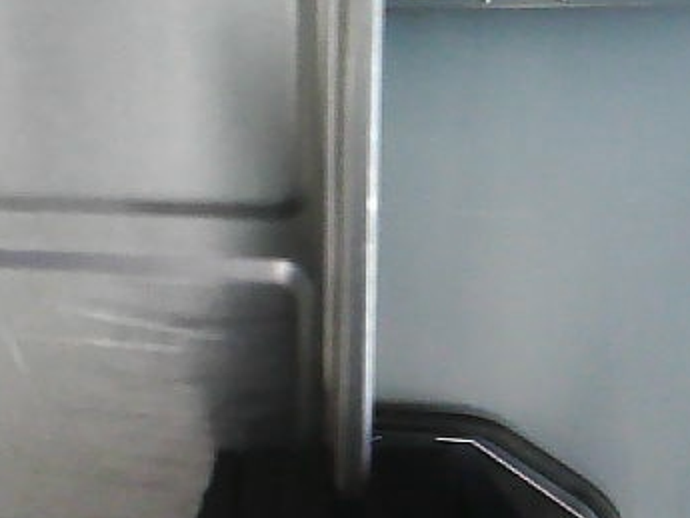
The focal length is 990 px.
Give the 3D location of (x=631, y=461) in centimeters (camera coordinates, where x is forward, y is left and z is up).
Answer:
(97.0, -27.9, -19.8)

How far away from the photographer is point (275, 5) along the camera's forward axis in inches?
4.88

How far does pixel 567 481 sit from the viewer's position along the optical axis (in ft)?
3.199

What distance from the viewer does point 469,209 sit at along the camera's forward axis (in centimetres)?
99.8

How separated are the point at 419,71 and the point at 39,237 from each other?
920 mm

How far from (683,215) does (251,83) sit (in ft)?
2.871

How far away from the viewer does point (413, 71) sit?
3.388 ft

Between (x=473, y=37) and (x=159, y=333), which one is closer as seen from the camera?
(x=159, y=333)

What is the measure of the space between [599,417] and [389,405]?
0.238 m

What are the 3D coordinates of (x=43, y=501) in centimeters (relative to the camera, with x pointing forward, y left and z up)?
(14.5, 4.4, -3.6)

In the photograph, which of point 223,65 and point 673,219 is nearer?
point 223,65

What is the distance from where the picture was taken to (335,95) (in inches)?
4.75

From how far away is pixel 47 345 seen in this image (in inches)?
5.49

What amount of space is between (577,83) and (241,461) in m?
0.923

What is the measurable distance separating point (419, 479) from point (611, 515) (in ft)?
3.030

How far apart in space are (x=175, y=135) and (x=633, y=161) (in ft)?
2.895

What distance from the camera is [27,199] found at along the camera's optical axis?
0.443 feet

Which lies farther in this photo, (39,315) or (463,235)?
(463,235)

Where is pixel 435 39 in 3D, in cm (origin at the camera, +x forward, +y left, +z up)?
(101.8, -9.3, 22.8)

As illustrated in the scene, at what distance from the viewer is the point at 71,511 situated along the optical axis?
5.69 inches

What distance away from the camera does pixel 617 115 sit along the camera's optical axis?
97.2 centimetres
